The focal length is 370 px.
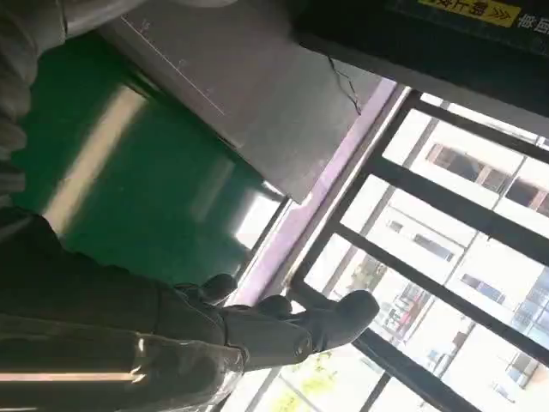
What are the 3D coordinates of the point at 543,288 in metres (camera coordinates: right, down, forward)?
(1.745, 0.538, 2.358)

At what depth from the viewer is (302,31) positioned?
42.8cm

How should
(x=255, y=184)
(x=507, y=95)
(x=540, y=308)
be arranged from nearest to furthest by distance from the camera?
(x=507, y=95) → (x=255, y=184) → (x=540, y=308)

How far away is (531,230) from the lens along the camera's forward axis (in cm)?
241.3

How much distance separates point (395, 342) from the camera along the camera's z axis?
2643 millimetres

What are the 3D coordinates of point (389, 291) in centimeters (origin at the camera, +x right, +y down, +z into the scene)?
(85.0, 63.4, 273.3)

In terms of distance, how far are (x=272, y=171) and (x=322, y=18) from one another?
244mm

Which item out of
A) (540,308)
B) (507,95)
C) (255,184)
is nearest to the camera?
(507,95)

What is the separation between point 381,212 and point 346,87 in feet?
7.590

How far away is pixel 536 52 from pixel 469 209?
2.521 metres

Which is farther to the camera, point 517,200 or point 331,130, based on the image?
point 517,200

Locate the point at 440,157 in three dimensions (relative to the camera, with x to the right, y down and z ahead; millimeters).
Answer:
(1204, -351, 2670)

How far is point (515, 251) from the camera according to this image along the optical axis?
8.068ft

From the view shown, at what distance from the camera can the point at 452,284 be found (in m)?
2.573

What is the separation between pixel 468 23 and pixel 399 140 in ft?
8.064

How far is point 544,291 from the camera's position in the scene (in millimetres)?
2352

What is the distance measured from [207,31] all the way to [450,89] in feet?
0.764

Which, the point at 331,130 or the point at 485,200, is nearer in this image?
the point at 331,130

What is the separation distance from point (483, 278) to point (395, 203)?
787 millimetres

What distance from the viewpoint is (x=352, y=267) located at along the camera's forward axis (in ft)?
9.374

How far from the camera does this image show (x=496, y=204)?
250.3 centimetres

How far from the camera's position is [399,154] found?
8.740 ft
